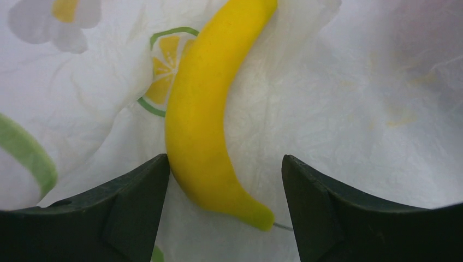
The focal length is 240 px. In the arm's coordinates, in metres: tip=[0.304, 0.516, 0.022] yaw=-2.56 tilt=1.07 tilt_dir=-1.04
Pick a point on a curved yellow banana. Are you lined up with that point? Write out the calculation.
Curved yellow banana: at (201, 166)
Spot straight below the gripper: (224, 159)
Offset right in the image ≈ -0.014 m
Offset up in the image ≈ -0.005 m
Image right, in the arm's axes = (cos(yaw), sin(yaw)) = (cos(-2.56), sin(-2.56)) = (-0.836, -0.549)
Image up, in the arm's axes = (-sin(yaw), cos(yaw)) = (0.549, -0.836)
Move = offset right · image right + offset up · image up = -0.014 · (-0.836, -0.549) + (-0.005) · (0.549, -0.836) = (0.009, 0.012) m
Goal = tip + move = (0.304, 0.516) + (0.009, 0.012) = (0.313, 0.528) m
Distance to move = √(0.009² + 0.012²) = 0.015 m
Lined up (within 0.02 m)? 0.015 < 0.02, so yes
